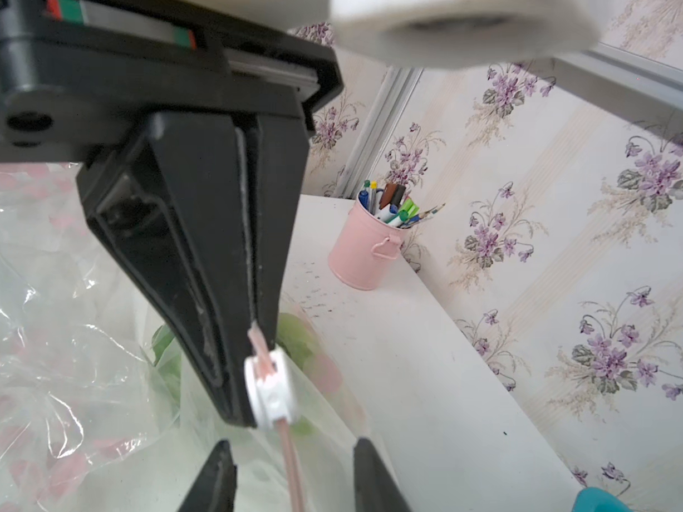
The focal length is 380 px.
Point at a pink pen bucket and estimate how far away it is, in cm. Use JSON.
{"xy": [365, 250], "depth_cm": 55.4}
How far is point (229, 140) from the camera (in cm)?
8.9
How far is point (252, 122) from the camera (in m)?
0.094
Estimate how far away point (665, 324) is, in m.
0.431
